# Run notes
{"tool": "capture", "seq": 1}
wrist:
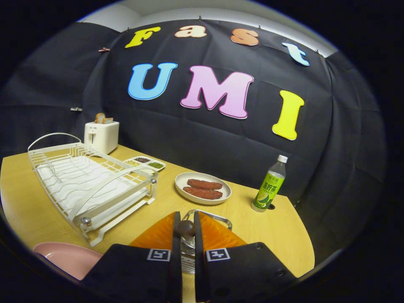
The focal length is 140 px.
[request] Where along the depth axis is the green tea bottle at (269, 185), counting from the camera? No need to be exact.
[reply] The green tea bottle at (269, 185) sits about 363 mm away.
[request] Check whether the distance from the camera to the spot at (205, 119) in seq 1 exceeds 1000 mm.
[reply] Nope
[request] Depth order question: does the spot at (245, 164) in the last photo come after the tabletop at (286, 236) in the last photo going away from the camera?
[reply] Yep
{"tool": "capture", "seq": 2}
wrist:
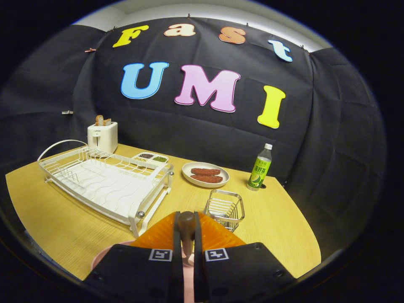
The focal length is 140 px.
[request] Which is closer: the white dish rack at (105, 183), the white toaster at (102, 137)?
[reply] The white dish rack is closer.
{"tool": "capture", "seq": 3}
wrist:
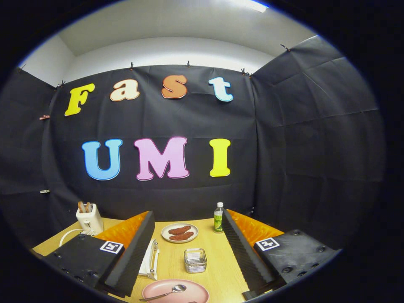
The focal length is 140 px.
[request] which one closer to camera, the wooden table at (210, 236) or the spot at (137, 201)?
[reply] The wooden table at (210, 236), I think.
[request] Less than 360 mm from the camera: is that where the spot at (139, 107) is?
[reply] Nope
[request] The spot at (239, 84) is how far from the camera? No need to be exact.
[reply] Approximately 1093 mm.
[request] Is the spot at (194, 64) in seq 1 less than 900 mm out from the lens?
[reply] Yep
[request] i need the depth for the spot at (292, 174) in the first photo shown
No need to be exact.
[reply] I'd say 646 mm.
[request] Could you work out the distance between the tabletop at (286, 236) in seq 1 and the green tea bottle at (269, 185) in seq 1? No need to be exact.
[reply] The distance is about 189 mm.
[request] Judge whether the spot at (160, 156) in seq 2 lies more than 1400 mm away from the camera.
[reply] Nope
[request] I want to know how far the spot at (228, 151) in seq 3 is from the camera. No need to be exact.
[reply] Somewhere near 979 mm.
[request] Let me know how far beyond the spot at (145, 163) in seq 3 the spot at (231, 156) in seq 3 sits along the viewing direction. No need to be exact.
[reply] 196 mm.
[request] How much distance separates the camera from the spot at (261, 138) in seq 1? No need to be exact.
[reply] I'd say 632 mm.
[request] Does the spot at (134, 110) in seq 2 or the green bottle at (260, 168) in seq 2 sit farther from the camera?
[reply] The spot at (134, 110) in seq 2, it's more distant.
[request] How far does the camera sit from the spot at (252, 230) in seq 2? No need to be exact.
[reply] Maybe 282 mm.
